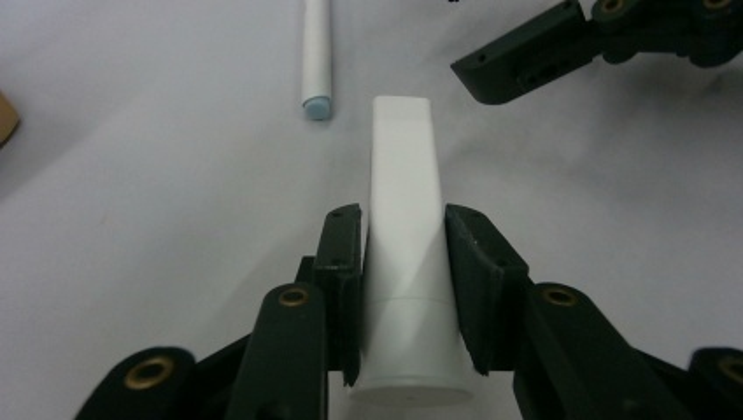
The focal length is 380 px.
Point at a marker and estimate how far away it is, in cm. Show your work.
Pixel: (318, 58)
Edges: (302, 60), (332, 60)
Size in the image = 332 - 302 = 30 px
Actual size ≈ 1.3 cm
Depth = focal length × actual size / size in the image = 380 × 1.3 / 30 = 16.5 cm
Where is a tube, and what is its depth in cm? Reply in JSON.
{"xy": [403, 254], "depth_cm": 8.0}
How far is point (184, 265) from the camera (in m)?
0.132
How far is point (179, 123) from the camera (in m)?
0.161
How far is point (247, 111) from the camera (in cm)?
16.5
